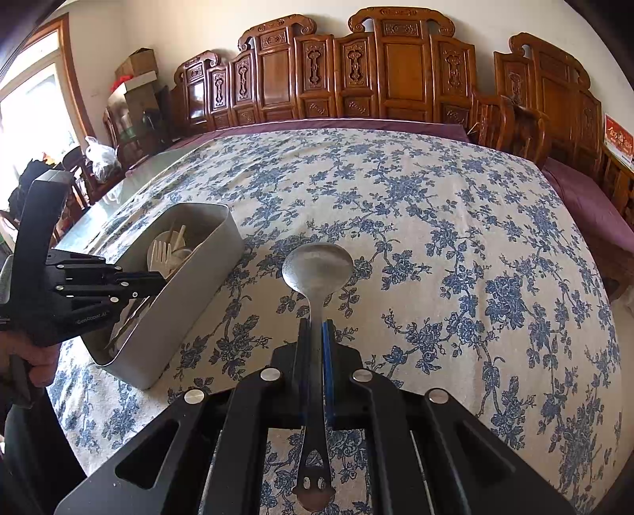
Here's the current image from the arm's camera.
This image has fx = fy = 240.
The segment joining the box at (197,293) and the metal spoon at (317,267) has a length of 0.13 metres.
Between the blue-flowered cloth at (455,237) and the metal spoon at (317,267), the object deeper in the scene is the blue-flowered cloth.
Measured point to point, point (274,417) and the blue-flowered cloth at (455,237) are 0.26 metres apart.
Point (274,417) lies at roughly 0.07 metres from the camera.
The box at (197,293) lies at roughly 0.21 metres from the camera.
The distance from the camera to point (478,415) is 0.12 metres.
